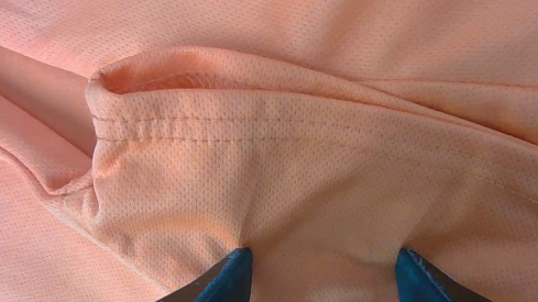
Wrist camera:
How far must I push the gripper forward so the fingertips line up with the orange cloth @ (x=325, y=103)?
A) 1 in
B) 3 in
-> A) 1 in
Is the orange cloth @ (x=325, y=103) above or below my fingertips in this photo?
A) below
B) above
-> B) above
